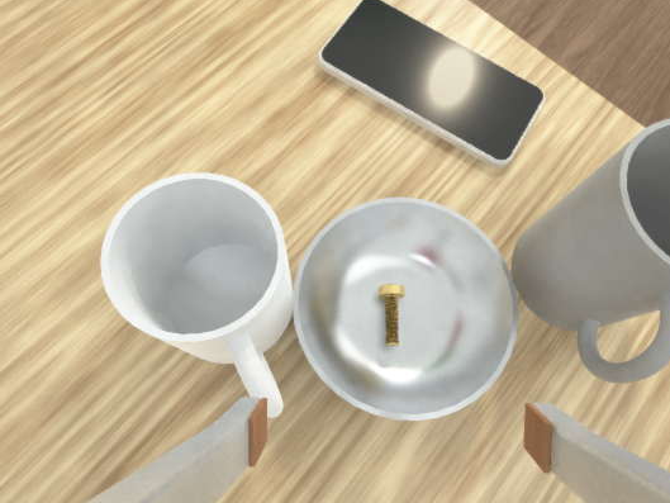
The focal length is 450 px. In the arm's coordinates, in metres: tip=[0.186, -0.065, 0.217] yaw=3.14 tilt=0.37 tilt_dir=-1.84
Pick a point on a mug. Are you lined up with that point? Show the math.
Mug: pixel (203, 273)
Where the gripper would land: (355, 416)
Gap right in the image ≈ -0.092 m
Gap up in the image ≈ 0.081 m
Image right, in the arm's axes = (cos(yaw), sin(yaw)) = (cos(3.14), sin(3.14)) = (-1.000, 0.002)
Image up, in the arm's axes = (-sin(yaw), cos(yaw)) = (-0.002, -1.000)
Move = gap right × image right + gap up × image up = -0.092 × (-1.000, 0.002) + 0.081 × (-0.002, -1.000) = (0.092, -0.081) m
Target = tip + move = (0.186, -0.065) + (0.092, -0.081) = (0.278, -0.146) m
Distance to move = √(0.092² + (-0.081)²) = 0.123 m
Lined up (within 0.02 m)? 0.123 ≥ 0.02, so no
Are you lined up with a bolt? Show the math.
Bolt: pixel (391, 311)
Where the gripper would land: (355, 416)
Gap right in the image ≈ 0.019 m
Gap up in the image ≈ 0.059 m
Image right, in the arm's axes = (cos(yaw), sin(yaw)) = (cos(3.14), sin(3.14)) = (-1.000, 0.002)
Image up, in the arm's axes = (-sin(yaw), cos(yaw)) = (-0.002, -1.000)
Move = gap right × image right + gap up × image up = 0.019 × (-1.000, 0.002) + 0.059 × (-0.002, -1.000) = (-0.019, -0.059) m
Target = tip + move = (0.186, -0.065) + (-0.019, -0.059) = (0.167, -0.124) m
Distance to move = √((-0.019)² + (-0.059)²) = 0.062 m
Lined up (within 0.02 m)? 0.062 ≥ 0.02, so no
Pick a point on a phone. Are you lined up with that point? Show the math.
Phone: pixel (432, 80)
Where the gripper would land: (355, 416)
Gap right in the image ≈ 0.050 m
Gap up in the image ≈ 0.226 m
Image right, in the arm's axes = (cos(yaw), sin(yaw)) = (cos(3.14), sin(3.14)) = (-1.000, 0.002)
Image up, in the arm's axes = (-sin(yaw), cos(yaw)) = (-0.002, -1.000)
Move = gap right × image right + gap up × image up = 0.050 × (-1.000, 0.002) + 0.226 × (-0.002, -1.000) = (-0.050, -0.226) m
Target = tip + move = (0.186, -0.065) + (-0.050, -0.226) = (0.136, -0.291) m
Distance to move = √((-0.050)² + (-0.226)²) = 0.231 m
Lined up (within 0.02 m)? 0.231 ≥ 0.02, so no
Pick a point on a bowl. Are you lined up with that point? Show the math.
Bowl: pixel (433, 309)
Where the gripper would land: (355, 416)
Gap right in the image ≈ 0.046 m
Gap up in the image ≈ 0.063 m
Image right, in the arm's axes = (cos(yaw), sin(yaw)) = (cos(3.14), sin(3.14)) = (-1.000, 0.002)
Image up, in the arm's axes = (-sin(yaw), cos(yaw)) = (-0.002, -1.000)
Move = gap right × image right + gap up × image up = 0.046 × (-1.000, 0.002) + 0.063 × (-0.002, -1.000) = (-0.046, -0.063) m
Target = tip + move = (0.186, -0.065) + (-0.046, -0.063) = (0.140, -0.128) m
Distance to move = √((-0.046)² + (-0.063)²) = 0.078 m
Lined up (within 0.02 m)? 0.078 ≥ 0.02, so no
